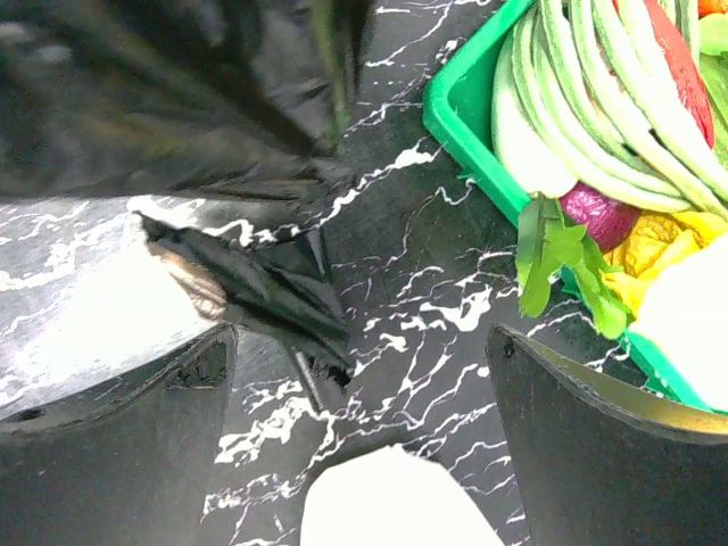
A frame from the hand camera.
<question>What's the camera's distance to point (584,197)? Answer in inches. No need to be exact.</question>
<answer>Looks like 11 in.</answer>
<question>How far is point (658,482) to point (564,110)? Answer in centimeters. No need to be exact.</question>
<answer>They're about 24 cm apart.</answer>
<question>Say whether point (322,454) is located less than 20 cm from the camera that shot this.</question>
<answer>No</answer>
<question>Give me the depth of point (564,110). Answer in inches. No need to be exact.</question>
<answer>It's 10 in away.</answer>
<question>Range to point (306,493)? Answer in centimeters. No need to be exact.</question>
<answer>Point (306,493) sits about 34 cm away.</answer>
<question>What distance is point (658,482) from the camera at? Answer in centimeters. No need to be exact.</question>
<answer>Close to 6 cm.</answer>
